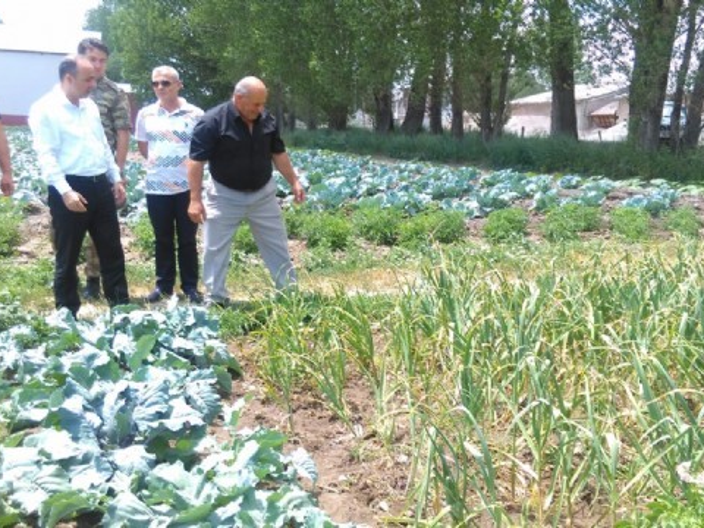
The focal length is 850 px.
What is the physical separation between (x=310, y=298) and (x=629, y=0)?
44.6ft

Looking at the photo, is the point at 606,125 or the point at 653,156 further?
the point at 606,125

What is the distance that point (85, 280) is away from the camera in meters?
6.81

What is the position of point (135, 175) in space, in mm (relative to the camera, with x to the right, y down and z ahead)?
(-3538, -1452, 14066)

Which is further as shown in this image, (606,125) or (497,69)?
(606,125)

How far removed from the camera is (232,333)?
4940mm

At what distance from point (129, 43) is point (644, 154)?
3402 centimetres

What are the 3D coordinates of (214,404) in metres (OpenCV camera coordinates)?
(-0.59, 0.60, 3.66)

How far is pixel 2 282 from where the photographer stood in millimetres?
6400

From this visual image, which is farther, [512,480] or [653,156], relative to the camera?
[653,156]

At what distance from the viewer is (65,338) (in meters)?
4.13

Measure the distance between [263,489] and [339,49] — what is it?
84.0 feet

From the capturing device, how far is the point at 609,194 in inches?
477

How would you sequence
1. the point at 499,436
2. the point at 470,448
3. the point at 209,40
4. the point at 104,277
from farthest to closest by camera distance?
the point at 209,40, the point at 104,277, the point at 499,436, the point at 470,448

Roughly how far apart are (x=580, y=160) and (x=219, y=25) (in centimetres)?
2330

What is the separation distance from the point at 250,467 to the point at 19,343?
1.99 metres

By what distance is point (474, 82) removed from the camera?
76.9 feet

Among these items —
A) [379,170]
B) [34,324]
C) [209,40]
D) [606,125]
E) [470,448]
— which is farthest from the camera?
[606,125]

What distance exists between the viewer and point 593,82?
58.7ft

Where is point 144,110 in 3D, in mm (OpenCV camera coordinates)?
(-1452, -1073, 6017)

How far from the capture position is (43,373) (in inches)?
147

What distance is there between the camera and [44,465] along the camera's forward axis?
2913 millimetres

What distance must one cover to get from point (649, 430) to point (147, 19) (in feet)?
143
